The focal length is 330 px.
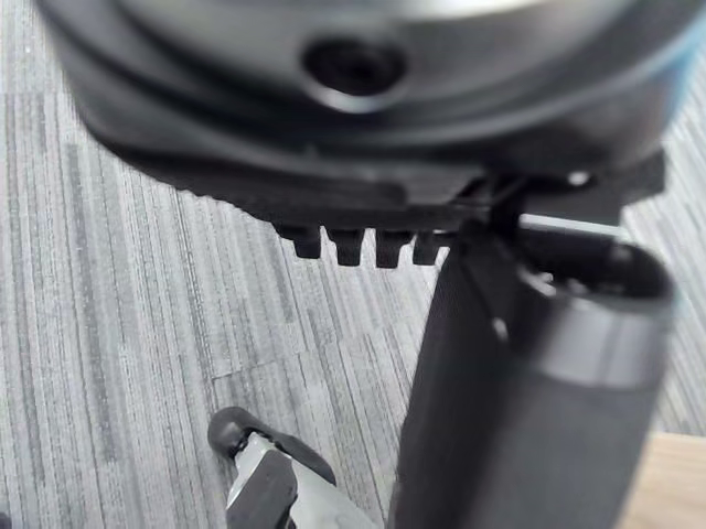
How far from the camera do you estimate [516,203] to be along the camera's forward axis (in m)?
0.06

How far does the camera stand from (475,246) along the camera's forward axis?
6.5 cm

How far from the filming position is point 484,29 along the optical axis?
4.2cm

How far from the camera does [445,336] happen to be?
0.07m

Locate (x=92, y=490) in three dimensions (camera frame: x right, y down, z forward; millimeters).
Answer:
(-365, 277, 431)

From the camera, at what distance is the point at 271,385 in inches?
20.46

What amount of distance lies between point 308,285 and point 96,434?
35.4cm

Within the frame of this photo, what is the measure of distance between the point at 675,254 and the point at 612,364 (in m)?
1.24

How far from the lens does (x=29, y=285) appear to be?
1.476ft

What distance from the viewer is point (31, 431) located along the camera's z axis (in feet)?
1.38

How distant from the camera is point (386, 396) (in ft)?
1.89

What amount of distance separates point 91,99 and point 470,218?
0.226 ft

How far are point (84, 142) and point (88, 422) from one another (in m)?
0.41

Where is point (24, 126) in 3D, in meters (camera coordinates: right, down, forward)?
(-0.512, -0.234, 0.479)

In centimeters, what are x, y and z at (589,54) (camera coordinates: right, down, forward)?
(2.9, -3.0, 4.2)

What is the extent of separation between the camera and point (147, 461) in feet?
1.50

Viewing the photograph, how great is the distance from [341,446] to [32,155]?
0.64 meters

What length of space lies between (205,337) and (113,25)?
20.50 inches
